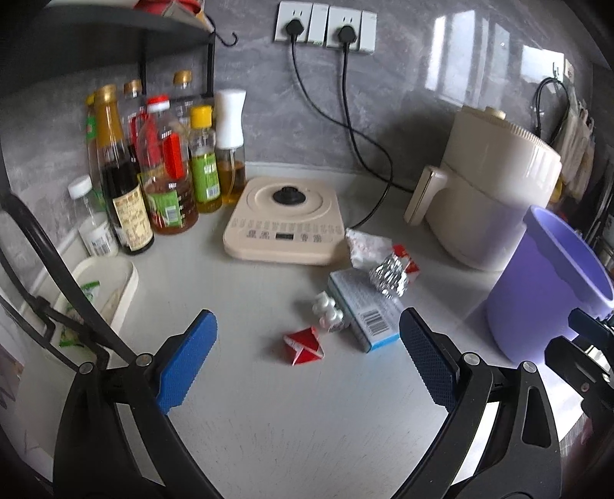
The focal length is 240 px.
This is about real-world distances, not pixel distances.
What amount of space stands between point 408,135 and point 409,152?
1.44 inches

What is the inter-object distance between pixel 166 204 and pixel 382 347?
340 mm

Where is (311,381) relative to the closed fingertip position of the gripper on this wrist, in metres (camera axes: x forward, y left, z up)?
(0.066, -0.005, -0.093)

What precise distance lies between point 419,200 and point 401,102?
7.97 inches

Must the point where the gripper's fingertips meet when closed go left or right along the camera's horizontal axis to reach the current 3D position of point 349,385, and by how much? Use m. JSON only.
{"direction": "right", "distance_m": 0.042}

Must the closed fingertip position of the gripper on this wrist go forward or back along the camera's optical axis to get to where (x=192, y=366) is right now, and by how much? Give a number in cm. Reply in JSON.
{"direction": "back", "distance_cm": 5.2}

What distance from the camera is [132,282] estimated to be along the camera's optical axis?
23.8 centimetres

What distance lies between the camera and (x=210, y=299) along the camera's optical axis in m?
0.26

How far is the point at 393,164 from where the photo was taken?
0.45 meters

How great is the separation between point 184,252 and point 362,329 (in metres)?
0.26

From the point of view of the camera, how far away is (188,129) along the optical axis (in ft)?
0.98

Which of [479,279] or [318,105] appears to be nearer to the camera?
[479,279]

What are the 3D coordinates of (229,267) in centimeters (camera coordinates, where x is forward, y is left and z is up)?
(29.9, 10.1, -2.8)

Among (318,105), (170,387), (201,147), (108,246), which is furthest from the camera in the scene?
(318,105)

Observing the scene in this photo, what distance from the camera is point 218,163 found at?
14.61 inches

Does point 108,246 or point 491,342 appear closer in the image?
point 491,342

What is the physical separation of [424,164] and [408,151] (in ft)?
0.17

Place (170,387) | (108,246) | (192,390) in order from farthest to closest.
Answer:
(108,246), (192,390), (170,387)

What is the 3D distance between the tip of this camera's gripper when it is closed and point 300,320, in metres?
0.13

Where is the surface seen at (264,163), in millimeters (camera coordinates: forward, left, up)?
(454, 84, 168)

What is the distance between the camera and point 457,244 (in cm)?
33.5

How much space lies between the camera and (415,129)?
0.40 metres

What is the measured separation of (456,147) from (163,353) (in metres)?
0.44

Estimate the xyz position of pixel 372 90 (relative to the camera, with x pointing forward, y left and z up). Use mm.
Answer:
(356, -122, 289)

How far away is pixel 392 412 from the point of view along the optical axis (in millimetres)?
173

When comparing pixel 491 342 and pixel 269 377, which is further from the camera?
pixel 491 342

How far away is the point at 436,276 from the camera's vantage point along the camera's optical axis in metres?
0.32
